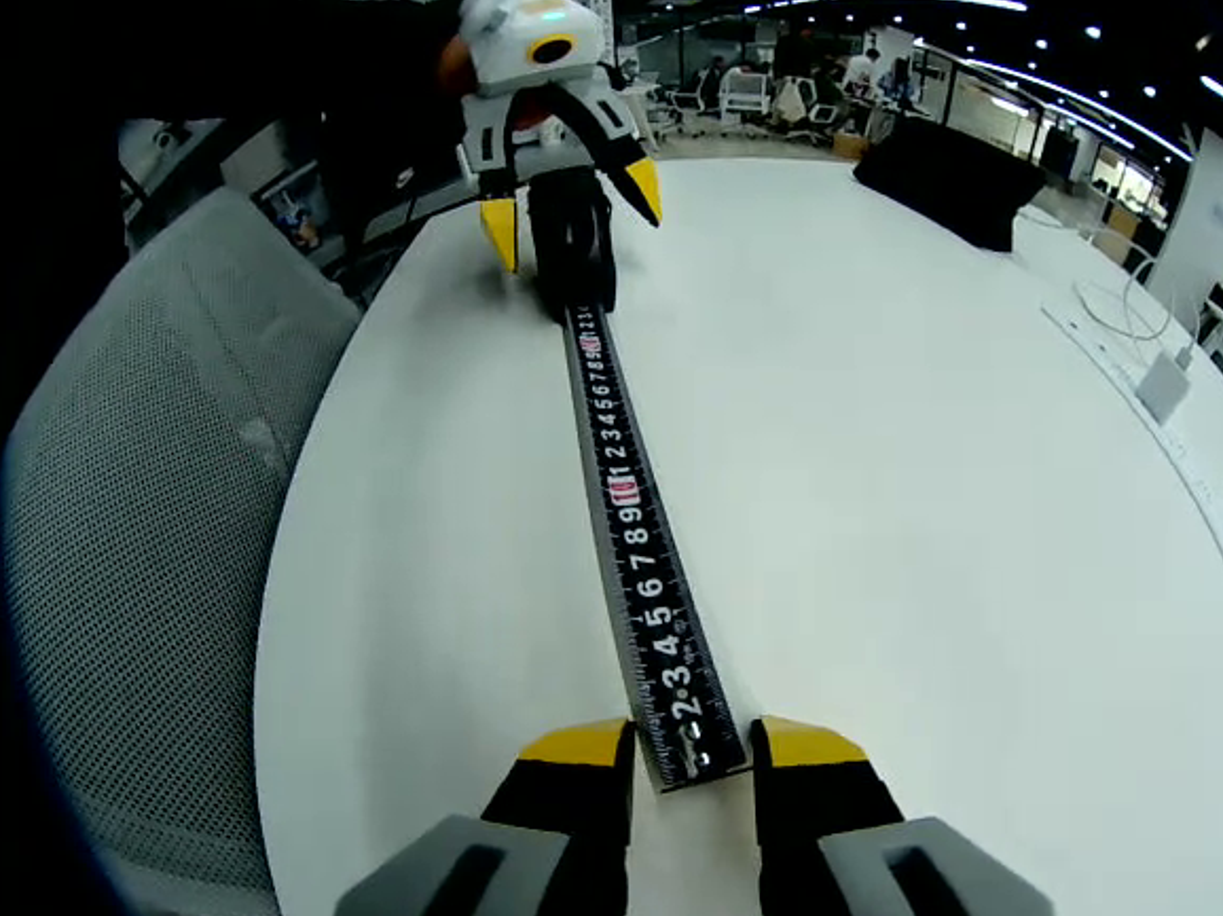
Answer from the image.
Edge to edge, the black numbered blade at [684, 716] spans 2.5 cm.
